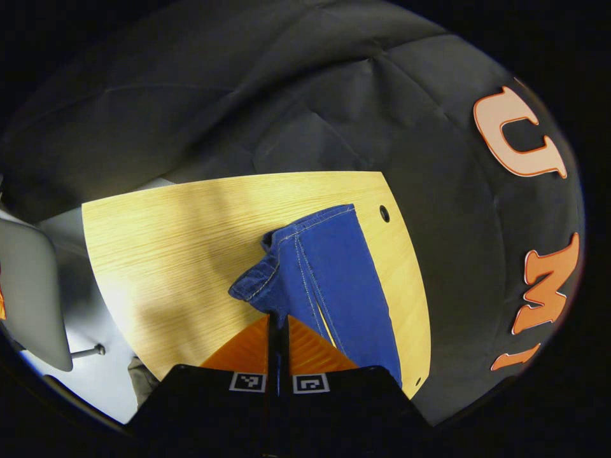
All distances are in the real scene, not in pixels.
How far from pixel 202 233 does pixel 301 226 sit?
0.172 metres

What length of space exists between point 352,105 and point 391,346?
0.857m

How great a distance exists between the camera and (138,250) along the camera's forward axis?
18.2 centimetres

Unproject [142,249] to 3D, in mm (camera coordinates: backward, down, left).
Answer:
(-186, 27, 194)

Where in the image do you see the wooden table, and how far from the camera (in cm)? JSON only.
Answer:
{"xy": [172, 254], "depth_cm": 21.0}

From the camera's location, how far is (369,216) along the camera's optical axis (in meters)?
0.533

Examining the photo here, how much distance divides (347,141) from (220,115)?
1.533 ft

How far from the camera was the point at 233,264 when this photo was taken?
26.3 cm

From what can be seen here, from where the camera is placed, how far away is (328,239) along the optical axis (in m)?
0.394

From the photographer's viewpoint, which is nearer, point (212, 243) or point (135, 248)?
point (135, 248)

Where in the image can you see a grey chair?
(32, 286)

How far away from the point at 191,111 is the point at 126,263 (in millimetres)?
566

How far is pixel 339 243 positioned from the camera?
412mm

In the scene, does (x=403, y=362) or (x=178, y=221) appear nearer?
(x=178, y=221)

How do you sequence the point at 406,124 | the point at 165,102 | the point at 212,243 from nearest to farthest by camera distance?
1. the point at 212,243
2. the point at 165,102
3. the point at 406,124

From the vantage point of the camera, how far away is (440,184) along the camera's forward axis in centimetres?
52.0

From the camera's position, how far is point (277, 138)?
0.808 m

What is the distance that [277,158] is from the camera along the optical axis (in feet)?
2.929

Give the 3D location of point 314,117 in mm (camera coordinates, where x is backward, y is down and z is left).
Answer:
(-679, -489, -48)
